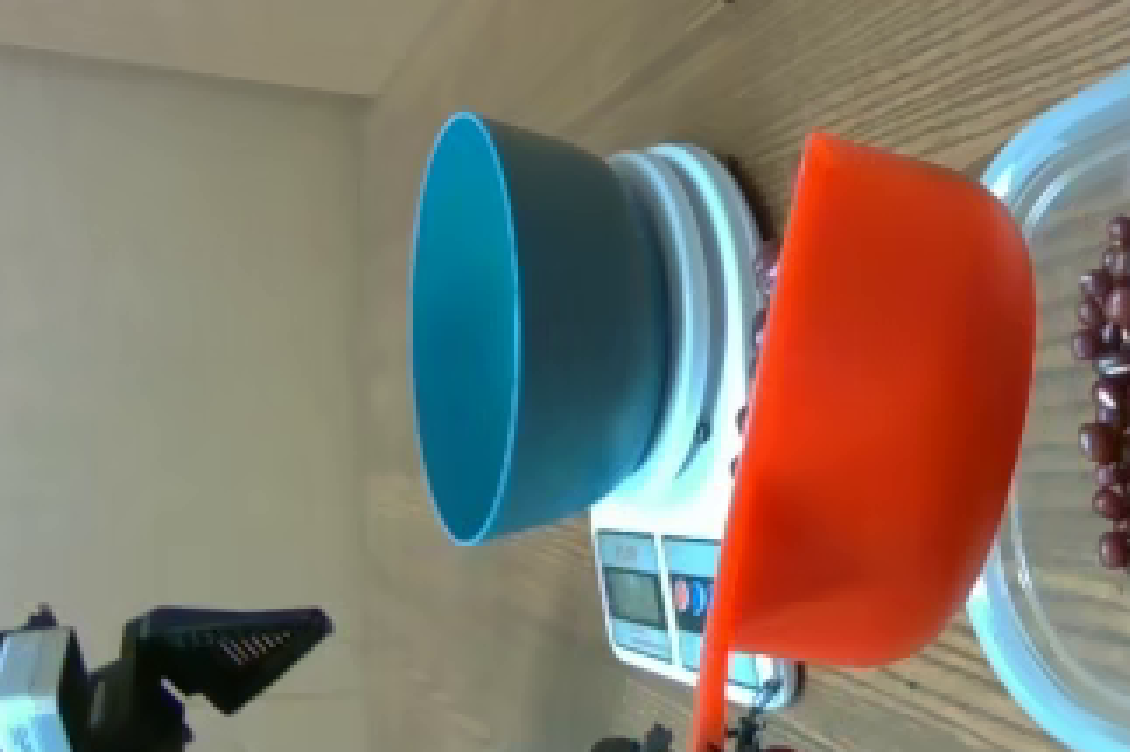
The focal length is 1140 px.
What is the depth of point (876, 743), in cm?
37.0
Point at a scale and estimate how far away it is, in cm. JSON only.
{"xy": [659, 519], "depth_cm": 46.5}
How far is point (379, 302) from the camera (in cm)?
107.2
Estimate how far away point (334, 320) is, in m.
1.170
